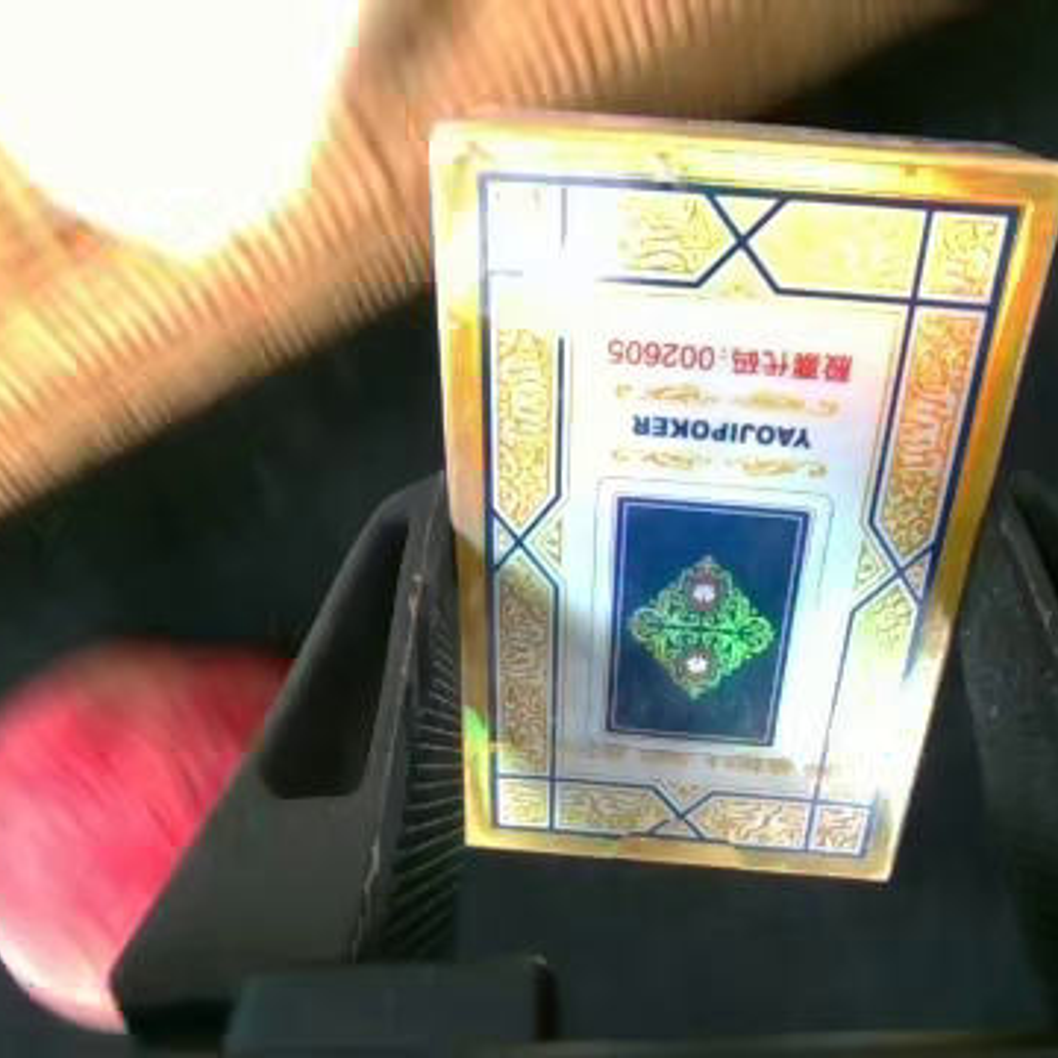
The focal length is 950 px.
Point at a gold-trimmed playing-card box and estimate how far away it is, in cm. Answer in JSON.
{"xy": [742, 295], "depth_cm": 9.2}
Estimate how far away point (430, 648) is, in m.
0.098
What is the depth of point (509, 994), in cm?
6.1
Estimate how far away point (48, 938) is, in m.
0.157
